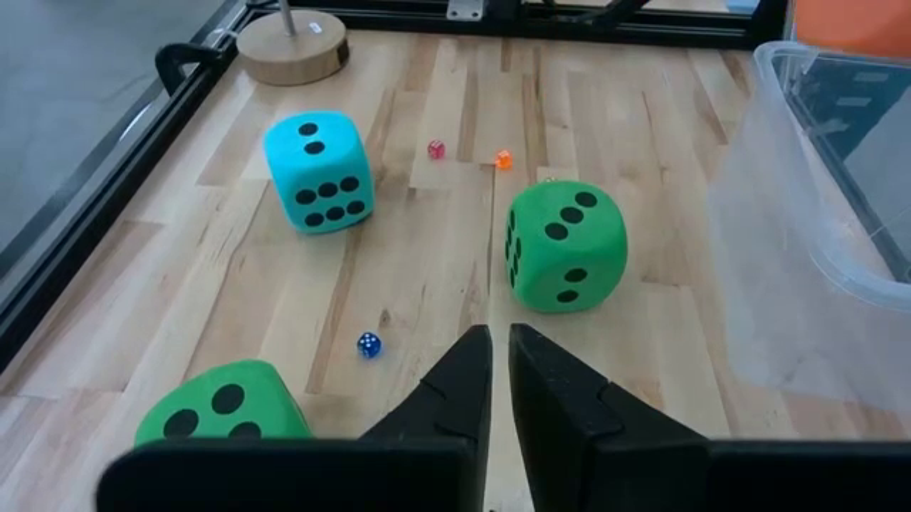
Operator: How wide should I open the fingers to get around the teal die at column 315, row 148? Use metres. Just the number.
Robot: 0.08
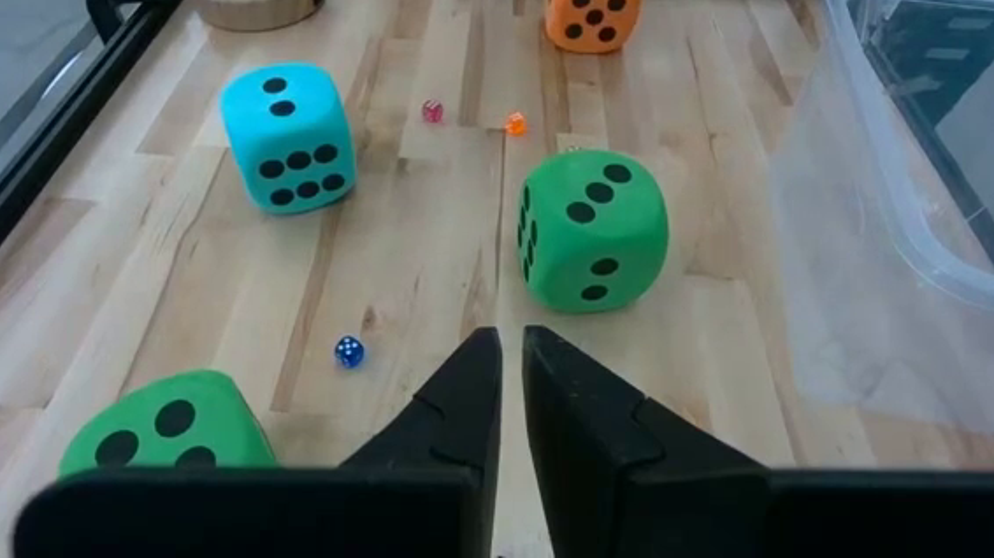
Operator: How wide should I open the fingers to get around the bright green die at column 590, row 200? Use metres. Just the number.
Robot: 0.09
